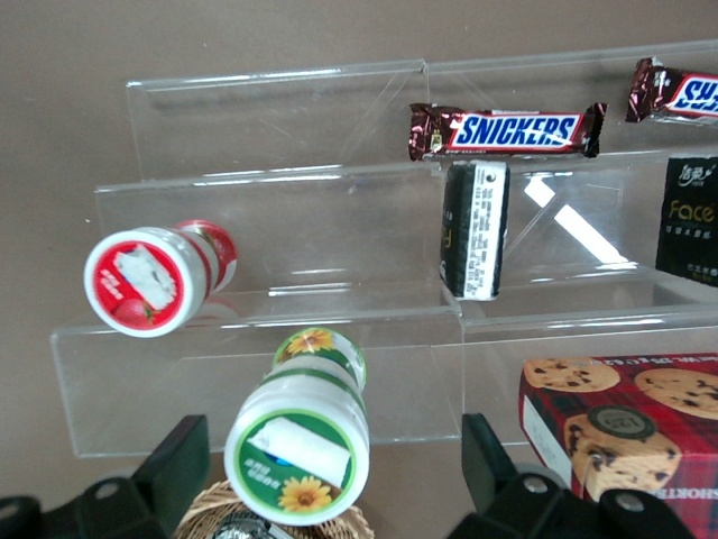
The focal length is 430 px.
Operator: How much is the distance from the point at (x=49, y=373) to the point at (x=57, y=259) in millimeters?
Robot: 113 millimeters
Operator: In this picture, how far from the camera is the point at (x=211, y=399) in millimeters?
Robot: 248 millimeters
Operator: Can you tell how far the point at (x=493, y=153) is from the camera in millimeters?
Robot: 319 millimeters
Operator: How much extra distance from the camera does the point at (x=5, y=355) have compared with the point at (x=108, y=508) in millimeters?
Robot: 316 millimeters
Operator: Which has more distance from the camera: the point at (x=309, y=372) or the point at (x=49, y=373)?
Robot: the point at (x=49, y=373)
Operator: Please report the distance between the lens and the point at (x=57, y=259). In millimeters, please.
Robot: 387 millimeters
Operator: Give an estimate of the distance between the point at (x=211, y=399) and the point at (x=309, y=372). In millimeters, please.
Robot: 98 millimeters
